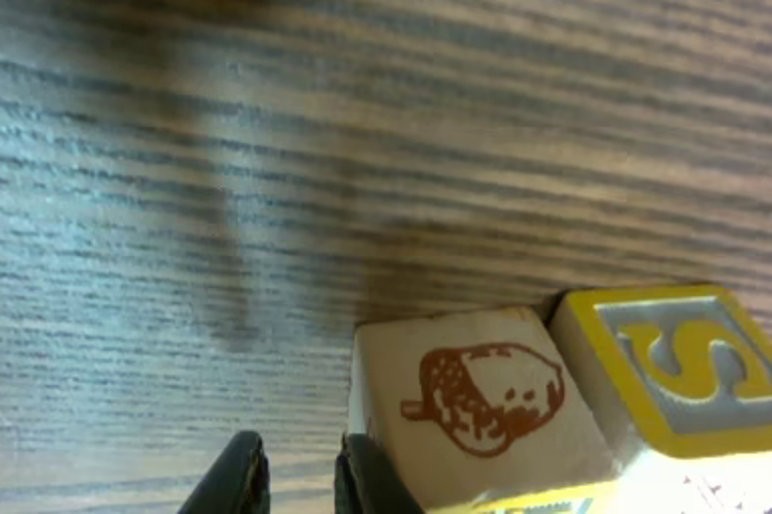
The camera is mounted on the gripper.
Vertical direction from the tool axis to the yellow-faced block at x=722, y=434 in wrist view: up
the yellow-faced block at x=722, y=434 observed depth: 8.6 centimeters
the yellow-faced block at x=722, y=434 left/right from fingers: right 5.7 centimeters
